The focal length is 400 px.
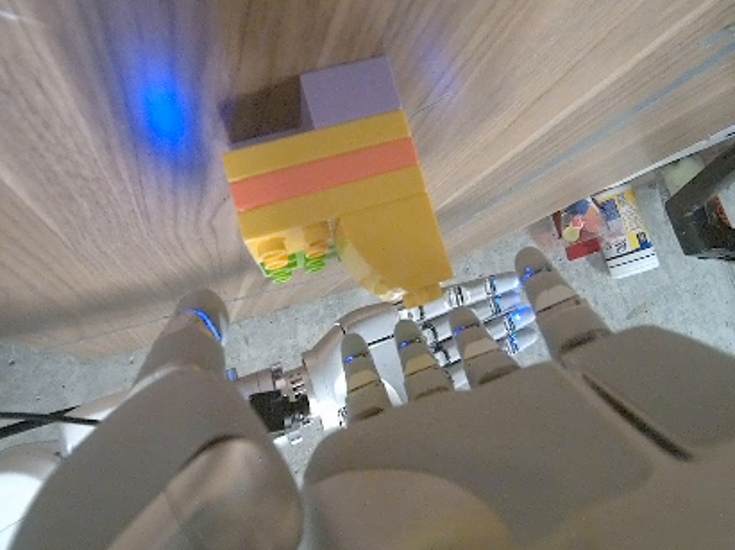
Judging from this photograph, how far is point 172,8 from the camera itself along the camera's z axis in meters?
0.099

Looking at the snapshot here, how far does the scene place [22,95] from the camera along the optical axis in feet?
0.354

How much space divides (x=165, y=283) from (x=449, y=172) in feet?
0.798

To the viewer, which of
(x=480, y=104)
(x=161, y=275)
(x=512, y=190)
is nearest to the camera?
(x=480, y=104)

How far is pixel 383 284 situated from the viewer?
13.5 cm

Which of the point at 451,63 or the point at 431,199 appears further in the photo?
the point at 431,199

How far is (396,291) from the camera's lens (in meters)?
0.136

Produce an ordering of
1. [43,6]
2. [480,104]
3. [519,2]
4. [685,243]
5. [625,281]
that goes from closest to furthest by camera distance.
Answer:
1. [43,6]
2. [519,2]
3. [480,104]
4. [685,243]
5. [625,281]

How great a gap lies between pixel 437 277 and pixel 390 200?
0.028m

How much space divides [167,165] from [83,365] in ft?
2.244

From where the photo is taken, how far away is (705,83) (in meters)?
0.287

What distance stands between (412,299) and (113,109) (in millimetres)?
112

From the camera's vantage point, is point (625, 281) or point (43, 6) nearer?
point (43, 6)

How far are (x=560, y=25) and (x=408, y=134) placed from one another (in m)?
0.080

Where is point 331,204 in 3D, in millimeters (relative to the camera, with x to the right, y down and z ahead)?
(-12, -21, 133)

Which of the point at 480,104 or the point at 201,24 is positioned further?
the point at 480,104

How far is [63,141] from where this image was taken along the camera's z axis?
13.0 centimetres

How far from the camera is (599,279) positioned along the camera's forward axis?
1076 mm

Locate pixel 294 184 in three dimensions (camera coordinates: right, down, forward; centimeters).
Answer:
(-2.5, -2.7, 13.2)

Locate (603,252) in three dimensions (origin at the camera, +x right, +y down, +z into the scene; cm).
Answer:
(60.3, -5.0, 104.8)

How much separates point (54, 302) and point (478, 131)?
0.313m

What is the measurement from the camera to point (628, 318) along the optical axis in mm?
1085

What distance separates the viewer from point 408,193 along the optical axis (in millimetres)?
136
